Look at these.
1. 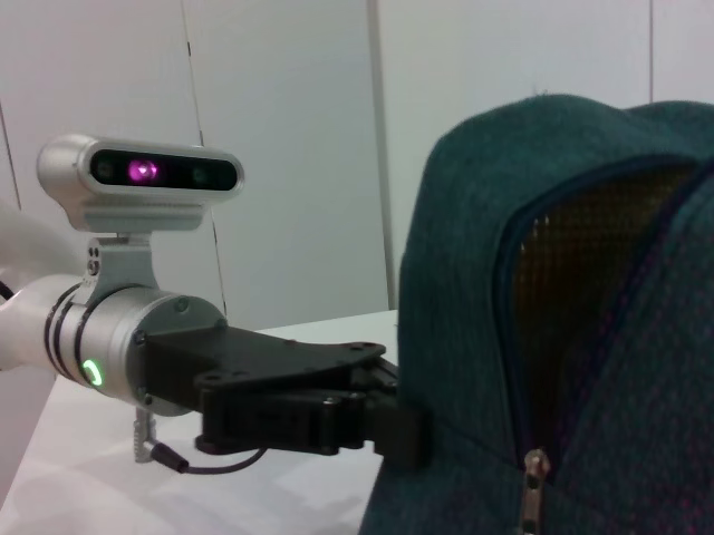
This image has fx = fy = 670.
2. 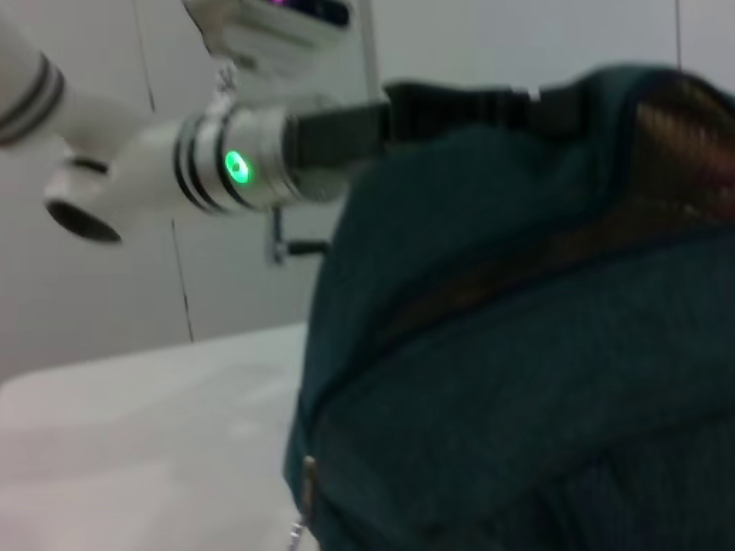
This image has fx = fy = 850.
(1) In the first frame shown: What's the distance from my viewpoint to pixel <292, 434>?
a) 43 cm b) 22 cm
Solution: b) 22 cm
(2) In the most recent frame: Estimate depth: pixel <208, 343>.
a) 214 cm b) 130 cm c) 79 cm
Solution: c) 79 cm
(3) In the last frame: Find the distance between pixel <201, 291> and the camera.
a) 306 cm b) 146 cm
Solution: b) 146 cm
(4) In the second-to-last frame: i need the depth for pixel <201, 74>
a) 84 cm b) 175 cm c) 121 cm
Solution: c) 121 cm
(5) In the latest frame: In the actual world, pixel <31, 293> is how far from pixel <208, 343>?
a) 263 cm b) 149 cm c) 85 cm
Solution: c) 85 cm
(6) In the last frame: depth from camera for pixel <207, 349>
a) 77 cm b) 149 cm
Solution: a) 77 cm
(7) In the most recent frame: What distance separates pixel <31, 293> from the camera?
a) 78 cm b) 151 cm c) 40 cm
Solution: b) 151 cm
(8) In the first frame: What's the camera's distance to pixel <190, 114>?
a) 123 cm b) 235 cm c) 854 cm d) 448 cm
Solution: a) 123 cm
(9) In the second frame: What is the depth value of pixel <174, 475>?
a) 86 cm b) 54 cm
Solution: b) 54 cm
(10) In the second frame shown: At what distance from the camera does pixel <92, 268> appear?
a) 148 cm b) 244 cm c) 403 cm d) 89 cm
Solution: a) 148 cm
